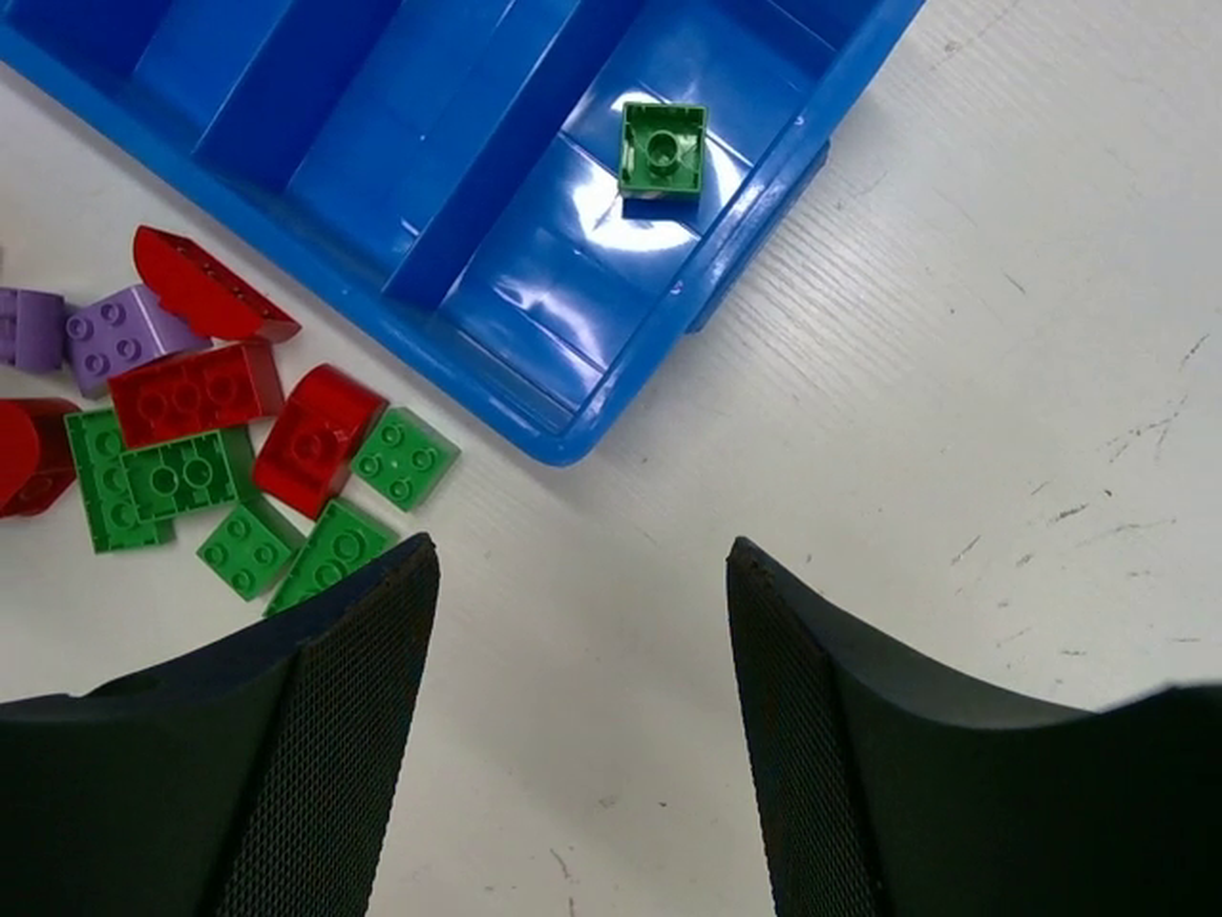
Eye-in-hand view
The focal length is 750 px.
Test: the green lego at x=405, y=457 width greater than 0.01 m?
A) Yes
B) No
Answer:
A
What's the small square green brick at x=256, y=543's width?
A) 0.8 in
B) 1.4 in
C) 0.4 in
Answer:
B
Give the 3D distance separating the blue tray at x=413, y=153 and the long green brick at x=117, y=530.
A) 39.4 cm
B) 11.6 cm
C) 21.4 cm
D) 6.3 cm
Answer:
C
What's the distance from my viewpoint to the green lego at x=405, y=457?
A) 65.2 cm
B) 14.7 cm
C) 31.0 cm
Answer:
C
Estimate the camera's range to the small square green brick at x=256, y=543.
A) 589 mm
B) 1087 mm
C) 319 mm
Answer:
C
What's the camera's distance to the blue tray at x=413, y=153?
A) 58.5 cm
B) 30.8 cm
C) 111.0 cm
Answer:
B
